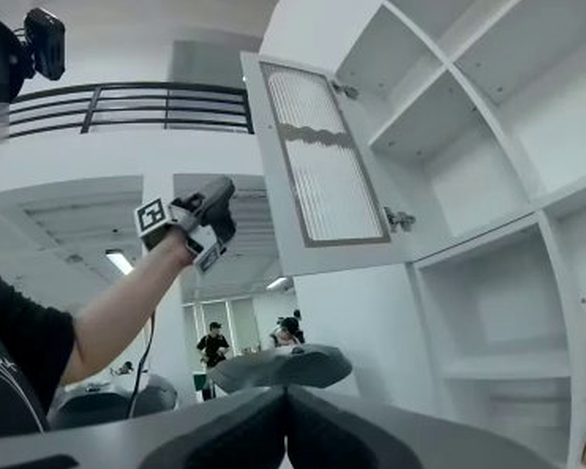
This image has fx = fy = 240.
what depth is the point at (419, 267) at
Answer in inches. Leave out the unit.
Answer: 18.8
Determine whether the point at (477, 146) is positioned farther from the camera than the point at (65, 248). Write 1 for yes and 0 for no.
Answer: 0
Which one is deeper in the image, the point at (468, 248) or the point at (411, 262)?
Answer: point at (411, 262)
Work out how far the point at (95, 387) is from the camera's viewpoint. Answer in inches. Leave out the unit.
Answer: 19.7
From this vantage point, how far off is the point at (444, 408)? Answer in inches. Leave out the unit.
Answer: 15.0
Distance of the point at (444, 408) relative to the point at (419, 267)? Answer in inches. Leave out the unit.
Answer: 12.6
